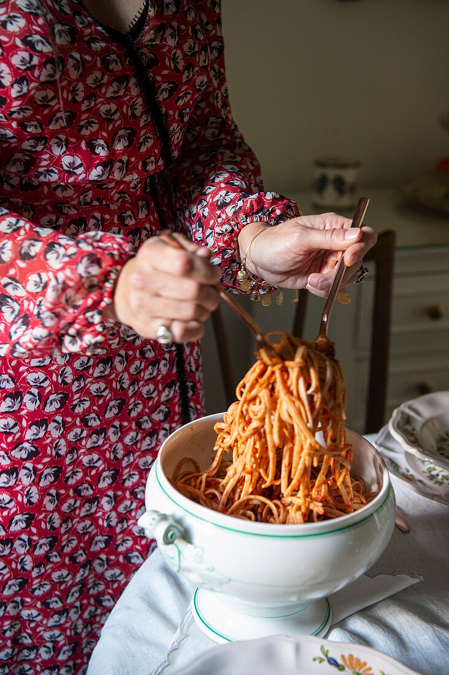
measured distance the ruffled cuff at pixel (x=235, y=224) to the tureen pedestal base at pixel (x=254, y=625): 419 mm
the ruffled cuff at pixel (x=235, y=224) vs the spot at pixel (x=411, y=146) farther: the spot at pixel (x=411, y=146)
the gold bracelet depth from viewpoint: 1010 mm
